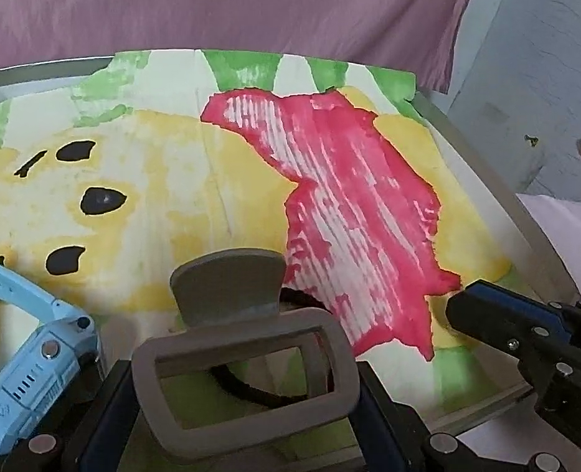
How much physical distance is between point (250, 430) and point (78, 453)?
4.1 cm

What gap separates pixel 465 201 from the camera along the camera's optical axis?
259 mm

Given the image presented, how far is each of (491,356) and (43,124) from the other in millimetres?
287

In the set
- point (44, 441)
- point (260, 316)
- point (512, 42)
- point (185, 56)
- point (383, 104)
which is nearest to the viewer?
point (44, 441)

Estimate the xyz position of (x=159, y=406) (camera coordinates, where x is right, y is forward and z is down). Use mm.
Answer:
(-31, 82, 41)

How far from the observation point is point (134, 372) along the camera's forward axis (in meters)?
0.087

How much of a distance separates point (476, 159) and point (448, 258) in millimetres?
96

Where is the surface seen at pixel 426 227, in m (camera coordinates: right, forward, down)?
(0.084, 0.227, -0.006)

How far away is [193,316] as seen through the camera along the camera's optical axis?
0.103m

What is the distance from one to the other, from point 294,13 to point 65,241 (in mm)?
846

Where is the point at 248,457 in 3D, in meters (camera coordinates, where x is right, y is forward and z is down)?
(-0.013, 0.114, 0.075)

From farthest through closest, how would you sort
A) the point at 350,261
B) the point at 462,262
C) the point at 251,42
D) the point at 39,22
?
the point at 251,42 > the point at 39,22 > the point at 462,262 > the point at 350,261

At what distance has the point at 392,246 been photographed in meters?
0.205

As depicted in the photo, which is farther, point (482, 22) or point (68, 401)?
point (482, 22)

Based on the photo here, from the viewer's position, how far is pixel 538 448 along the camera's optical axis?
0.477 feet

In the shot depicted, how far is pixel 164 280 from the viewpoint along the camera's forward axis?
151 millimetres

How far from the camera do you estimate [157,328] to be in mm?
135

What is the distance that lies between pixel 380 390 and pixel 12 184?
0.197 m

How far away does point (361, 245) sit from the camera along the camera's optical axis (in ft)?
0.651

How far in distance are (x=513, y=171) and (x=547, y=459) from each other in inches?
50.04

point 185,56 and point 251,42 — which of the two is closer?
point 185,56

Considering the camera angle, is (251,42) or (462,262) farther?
(251,42)

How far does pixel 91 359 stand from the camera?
9.2 centimetres
